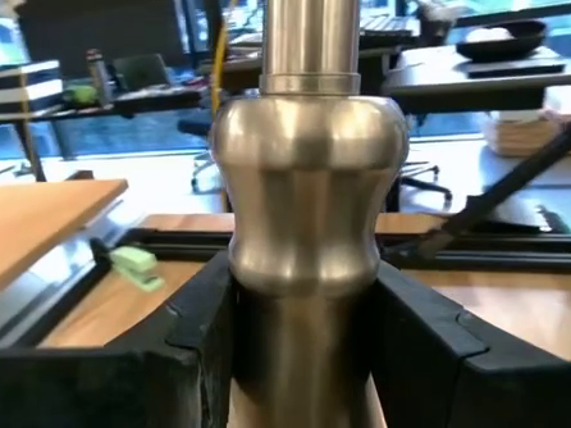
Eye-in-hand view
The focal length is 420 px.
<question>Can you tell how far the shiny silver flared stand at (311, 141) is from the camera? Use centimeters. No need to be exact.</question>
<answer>8</answer>
